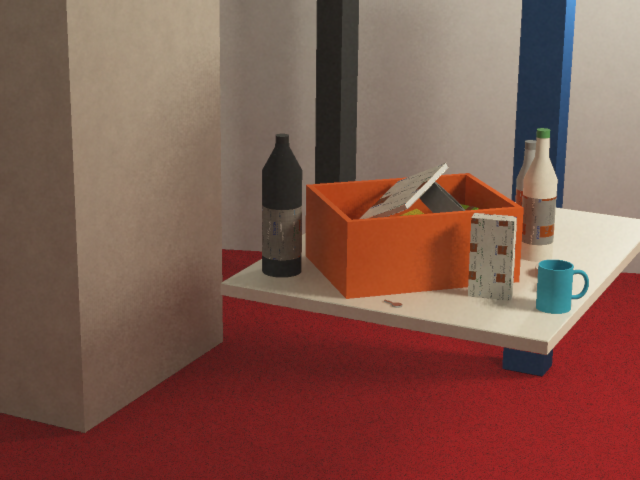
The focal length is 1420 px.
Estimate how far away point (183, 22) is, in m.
4.285
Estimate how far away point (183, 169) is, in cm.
441.0
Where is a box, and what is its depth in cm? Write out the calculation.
Location: (492, 256)
Edge pixels: (489, 298), (494, 215)
Size in the image = sqrt((494 - 489)**2 + (298 - 215)**2) = 83 px
Actual size ~ 18.2 cm
Distance from the camera = focal length * actual size / size in the image = 1420 * 18.2 / 83 = 311.4 cm
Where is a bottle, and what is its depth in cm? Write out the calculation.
Location: (539, 203)
Edge pixels: (535, 261), (543, 128)
Size in the image = sqrt((543 - 535)**2 + (261 - 128)**2) = 133 px
Actual size ~ 30.6 cm
Distance from the camera = focal length * actual size / size in the image = 1420 * 30.6 / 133 = 326.7 cm
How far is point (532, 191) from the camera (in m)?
3.207
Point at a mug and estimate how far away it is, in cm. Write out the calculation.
Location: (557, 286)
Edge pixels: (561, 313), (564, 261)
Size in the image = sqrt((564 - 561)**2 + (313 - 261)**2) = 52 px
Actual size ~ 11.3 cm
Distance from the camera = focal length * actual size / size in the image = 1420 * 11.3 / 52 = 308.6 cm
